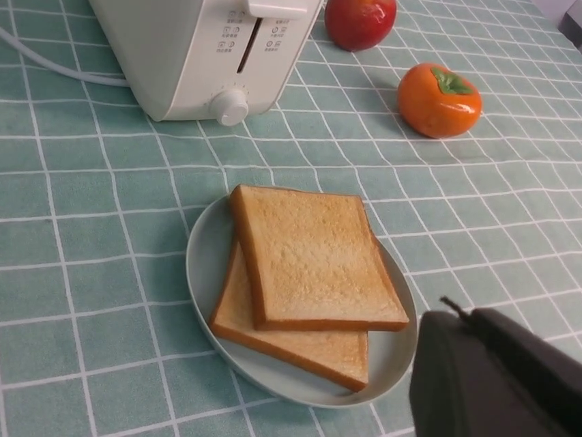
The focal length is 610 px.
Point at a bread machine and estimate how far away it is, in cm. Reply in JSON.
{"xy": [205, 9], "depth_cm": 43.0}
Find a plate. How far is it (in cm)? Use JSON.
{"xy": [287, 381], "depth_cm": 40.8}
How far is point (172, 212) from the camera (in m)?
0.474
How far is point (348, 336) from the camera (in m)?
0.423
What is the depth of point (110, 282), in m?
0.412
